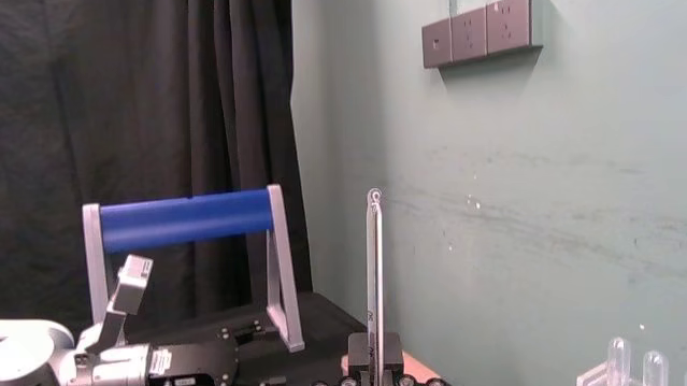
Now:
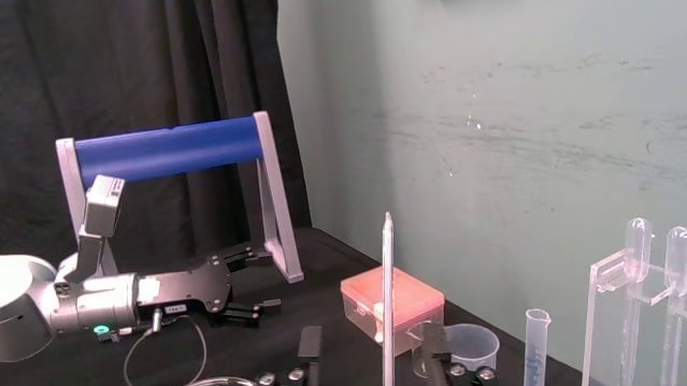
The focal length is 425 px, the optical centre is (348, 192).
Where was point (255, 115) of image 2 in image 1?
[269, 188]
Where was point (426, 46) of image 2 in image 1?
[430, 127]
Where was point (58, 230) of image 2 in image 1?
[62, 278]
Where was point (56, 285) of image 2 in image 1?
[76, 355]
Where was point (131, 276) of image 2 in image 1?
[146, 348]
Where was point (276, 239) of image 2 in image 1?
[280, 305]
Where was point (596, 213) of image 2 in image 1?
[588, 299]
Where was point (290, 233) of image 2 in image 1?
[294, 302]
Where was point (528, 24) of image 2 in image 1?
[525, 118]
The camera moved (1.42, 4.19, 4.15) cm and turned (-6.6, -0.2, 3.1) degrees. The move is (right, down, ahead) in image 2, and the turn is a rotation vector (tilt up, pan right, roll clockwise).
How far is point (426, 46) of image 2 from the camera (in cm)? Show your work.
Same point in image 1: (430, 127)
Lens distortion: small
Corrected for the turn = (430, 127) rotated by (6.6, 0.2, -3.1) degrees = (429, 71)
Parallax in y = 71 - 46 = 25 px
Pixels from centre = 71 - 192 = -121 px
Depth = (focal length * move down - pixels from centre * move ahead) / parallax = (425 * 4.19 - (-121) * 4.15) / 25 = (1780.75 - (-502.15)) / 25 = 2282.9 / 25 = 91.3 cm
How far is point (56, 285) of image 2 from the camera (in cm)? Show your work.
Same point in image 1: (76, 355)
Lens distortion: small
Corrected for the turn = (76, 355) rotated by (6.6, 0.2, -3.1) degrees = (96, 314)
Parallax in x = 96 - 56 = 40 px
Pixels from centre = 96 - 348 = -252 px
Depth = (focal length * move right - pixels from centre * move ahead) / parallax = (425 * 1.42 - (-252) * 4.15) / 40 = (603.5 - (-1045.8)) / 40 = 1649.3 / 40 = 41.2 cm
